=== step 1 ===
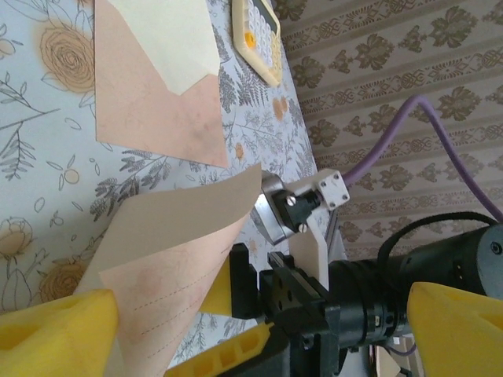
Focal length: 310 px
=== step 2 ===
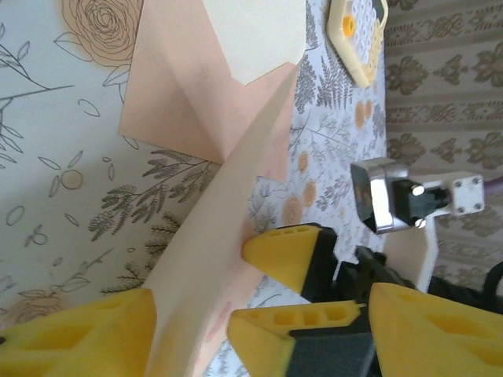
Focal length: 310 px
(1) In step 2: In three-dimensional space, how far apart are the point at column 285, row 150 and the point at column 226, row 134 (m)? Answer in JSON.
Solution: {"answer_m": 0.082}
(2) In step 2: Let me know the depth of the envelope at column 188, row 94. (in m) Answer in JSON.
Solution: {"answer_m": 0.187}
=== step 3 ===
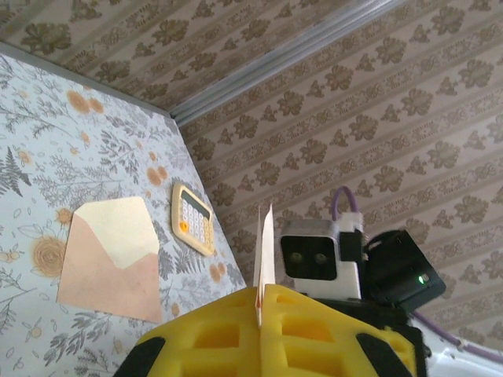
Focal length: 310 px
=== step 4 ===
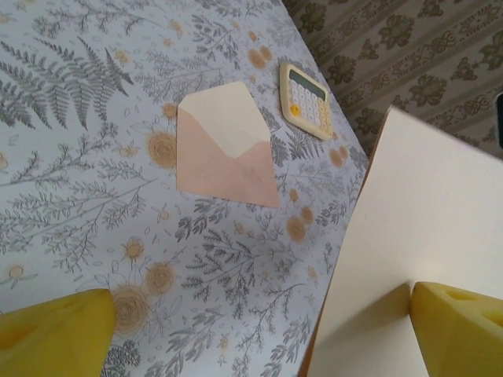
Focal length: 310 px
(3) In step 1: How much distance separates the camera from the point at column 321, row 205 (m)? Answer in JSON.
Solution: {"answer_m": 0.182}
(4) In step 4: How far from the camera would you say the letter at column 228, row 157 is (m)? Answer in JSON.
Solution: {"answer_m": 0.413}
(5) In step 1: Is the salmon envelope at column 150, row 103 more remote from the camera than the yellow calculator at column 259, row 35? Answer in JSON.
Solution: {"answer": false}
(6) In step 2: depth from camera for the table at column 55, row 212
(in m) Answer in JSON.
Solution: {"answer_m": 0.134}
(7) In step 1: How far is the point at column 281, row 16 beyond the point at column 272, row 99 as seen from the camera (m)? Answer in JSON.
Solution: {"answer_m": 0.128}
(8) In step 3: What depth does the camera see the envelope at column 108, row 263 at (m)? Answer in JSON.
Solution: {"answer_m": 0.399}
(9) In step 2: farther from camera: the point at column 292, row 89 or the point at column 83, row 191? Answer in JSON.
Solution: {"answer": "point at column 292, row 89"}
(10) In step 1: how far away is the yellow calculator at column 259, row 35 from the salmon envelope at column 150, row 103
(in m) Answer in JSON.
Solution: {"answer_m": 0.247}
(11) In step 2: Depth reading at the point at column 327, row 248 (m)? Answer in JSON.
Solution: {"answer_m": 0.245}
